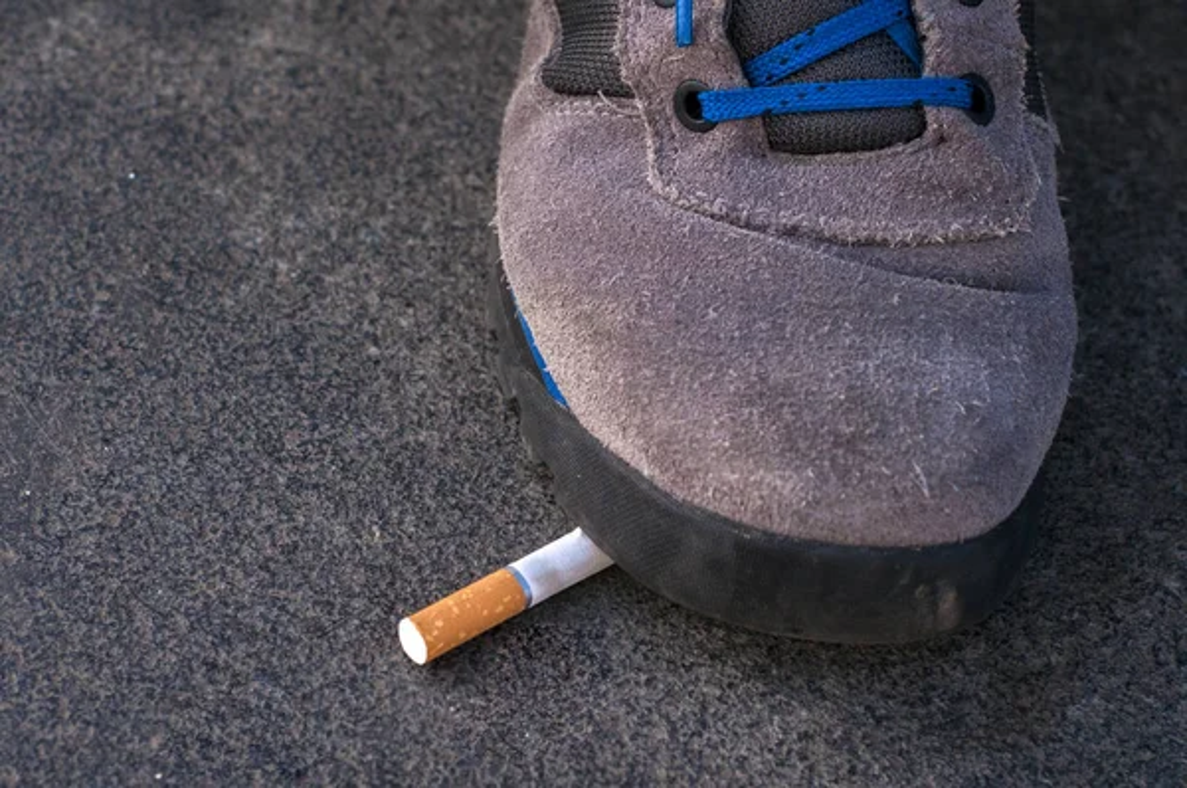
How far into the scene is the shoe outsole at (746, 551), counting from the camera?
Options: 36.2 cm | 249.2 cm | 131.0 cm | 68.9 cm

36.2 cm

